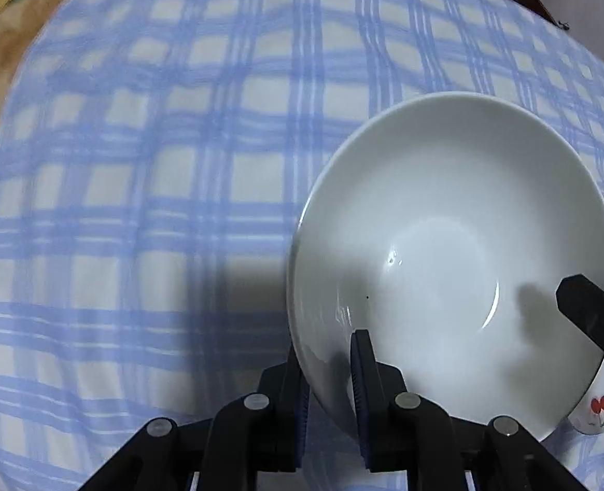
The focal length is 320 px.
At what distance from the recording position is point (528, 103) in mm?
212

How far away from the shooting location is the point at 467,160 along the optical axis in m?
0.125

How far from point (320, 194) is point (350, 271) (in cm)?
4.2

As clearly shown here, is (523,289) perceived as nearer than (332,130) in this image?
Yes

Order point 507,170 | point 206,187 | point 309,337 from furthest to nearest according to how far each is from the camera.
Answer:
1. point 206,187
2. point 507,170
3. point 309,337

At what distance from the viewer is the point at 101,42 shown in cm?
18.1

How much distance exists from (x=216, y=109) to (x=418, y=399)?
0.178 m

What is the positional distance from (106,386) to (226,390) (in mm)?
70

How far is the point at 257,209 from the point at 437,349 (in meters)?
0.115

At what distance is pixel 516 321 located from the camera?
134 millimetres

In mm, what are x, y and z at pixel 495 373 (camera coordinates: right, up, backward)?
(94, -63, -126)

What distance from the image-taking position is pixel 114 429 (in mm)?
133

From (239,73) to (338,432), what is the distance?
0.221 metres

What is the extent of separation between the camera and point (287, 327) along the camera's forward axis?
0.154m

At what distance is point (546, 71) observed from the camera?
0.762 feet

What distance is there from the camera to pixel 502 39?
0.232 meters

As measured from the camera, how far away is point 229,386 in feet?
0.469

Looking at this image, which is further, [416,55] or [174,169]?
[416,55]

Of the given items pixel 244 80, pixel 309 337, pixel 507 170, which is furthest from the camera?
pixel 244 80

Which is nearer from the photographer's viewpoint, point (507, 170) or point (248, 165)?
point (507, 170)

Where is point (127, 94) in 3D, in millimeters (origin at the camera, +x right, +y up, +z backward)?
(-119, 101, -173)

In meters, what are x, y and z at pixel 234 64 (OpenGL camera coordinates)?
(-0.048, 0.124, -0.191)

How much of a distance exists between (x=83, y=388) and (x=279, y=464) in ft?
0.455
